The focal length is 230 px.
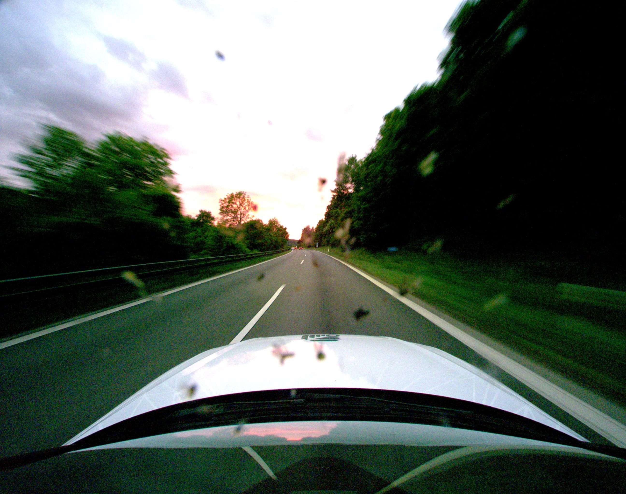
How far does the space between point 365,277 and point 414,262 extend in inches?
190

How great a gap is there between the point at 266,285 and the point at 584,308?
8.34 m

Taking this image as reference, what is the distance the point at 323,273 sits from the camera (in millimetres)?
12946

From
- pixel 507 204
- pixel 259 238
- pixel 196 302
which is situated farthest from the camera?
pixel 259 238

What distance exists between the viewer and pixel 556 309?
3.98 m

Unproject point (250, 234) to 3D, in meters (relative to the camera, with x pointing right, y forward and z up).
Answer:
(-16.20, 56.67, 2.59)

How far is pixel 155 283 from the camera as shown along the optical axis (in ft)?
29.0

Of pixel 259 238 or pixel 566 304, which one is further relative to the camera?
pixel 259 238

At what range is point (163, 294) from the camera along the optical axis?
7.79 m

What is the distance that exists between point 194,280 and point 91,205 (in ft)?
21.7

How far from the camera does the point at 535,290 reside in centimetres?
510

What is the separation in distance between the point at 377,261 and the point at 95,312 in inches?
653

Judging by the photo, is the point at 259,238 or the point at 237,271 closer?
the point at 237,271

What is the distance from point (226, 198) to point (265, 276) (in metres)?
55.9

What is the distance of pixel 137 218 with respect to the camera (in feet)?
41.0

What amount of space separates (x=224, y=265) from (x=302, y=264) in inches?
240

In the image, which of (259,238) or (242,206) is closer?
(259,238)

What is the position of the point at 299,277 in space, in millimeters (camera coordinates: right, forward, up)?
(-879, 11564, -1541)

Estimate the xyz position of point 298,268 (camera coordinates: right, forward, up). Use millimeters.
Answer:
(-1295, 16478, -1560)

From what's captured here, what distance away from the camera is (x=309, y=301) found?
6469mm

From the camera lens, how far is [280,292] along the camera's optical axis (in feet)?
25.6

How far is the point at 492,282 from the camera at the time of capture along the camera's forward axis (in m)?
6.09

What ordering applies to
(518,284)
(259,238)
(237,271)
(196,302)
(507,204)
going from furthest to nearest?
(259,238) > (237,271) > (507,204) > (196,302) > (518,284)
